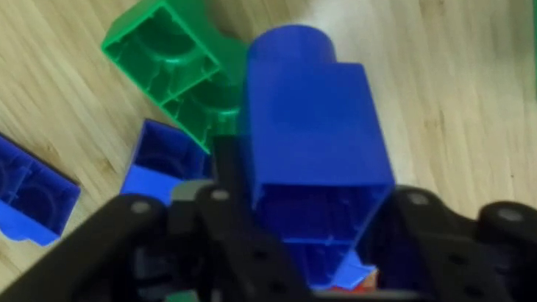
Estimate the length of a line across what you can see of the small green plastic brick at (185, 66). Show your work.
True size ≈ 3.6 cm
Edge pixels: (153, 100), (219, 32)
Size in the image = √((219 - 153)² + (100 - 32)²) = 95 px
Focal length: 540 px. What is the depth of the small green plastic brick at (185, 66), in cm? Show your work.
Distance = focal length × true size / size in the image = 540 × 3.6 / 95 = 20.5 cm
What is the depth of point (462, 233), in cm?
11.5
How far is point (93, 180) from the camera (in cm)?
29.9
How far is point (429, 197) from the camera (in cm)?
12.8
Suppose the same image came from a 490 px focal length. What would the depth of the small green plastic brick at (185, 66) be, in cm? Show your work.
Distance = focal length × true size / size in the image = 490 × 3.6 / 95 = 18.6 cm
